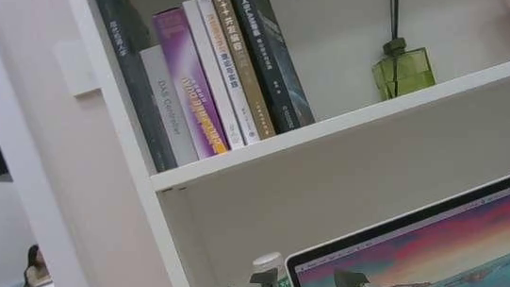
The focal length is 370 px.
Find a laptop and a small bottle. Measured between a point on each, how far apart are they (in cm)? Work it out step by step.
Laptop: pixel (470, 249), depth ~ 42.3 cm
Small bottle: pixel (402, 73), depth ~ 66.9 cm
Difference across the image ~ 28.3 cm
Depth difference = 66.9 - 42.3 = 24.6 cm
Straight-line distance = sqrt(difference across the image**2 + depth difference**2) = sqrt(28.3**2 + 24.6**2) = 37.5 cm
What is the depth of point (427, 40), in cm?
71.5
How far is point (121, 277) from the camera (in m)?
0.651
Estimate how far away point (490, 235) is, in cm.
42.6
